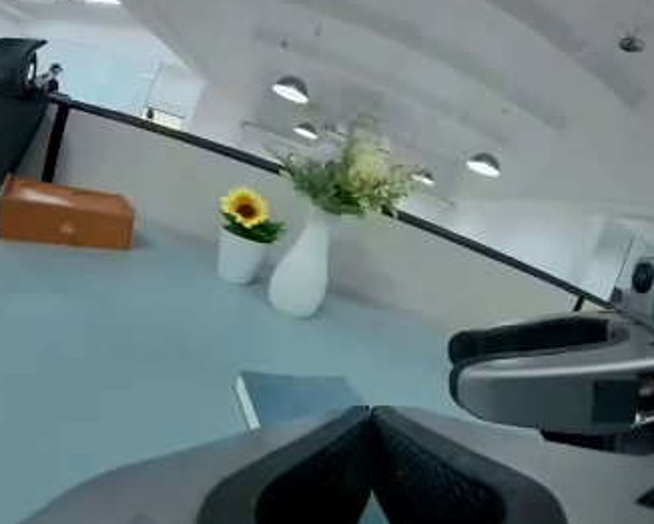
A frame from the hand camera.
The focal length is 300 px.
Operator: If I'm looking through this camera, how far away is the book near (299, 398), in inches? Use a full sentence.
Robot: Looking through the camera, the book near (299, 398) is about 12.5 inches away.
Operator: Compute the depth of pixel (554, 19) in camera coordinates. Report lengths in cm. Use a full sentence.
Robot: Looking through the camera, pixel (554, 19) is about 215.2 centimetres away.
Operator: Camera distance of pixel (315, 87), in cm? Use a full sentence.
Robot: From the lens, pixel (315, 87) is about 464.8 centimetres away.
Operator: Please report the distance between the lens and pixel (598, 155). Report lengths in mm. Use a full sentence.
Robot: The camera sees pixel (598, 155) at a depth of 3218 millimetres.
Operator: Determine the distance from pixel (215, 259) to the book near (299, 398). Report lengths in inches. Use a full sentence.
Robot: From pixel (215, 259) to the book near (299, 398) it is 18.3 inches.
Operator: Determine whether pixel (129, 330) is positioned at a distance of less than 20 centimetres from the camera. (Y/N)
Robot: N.
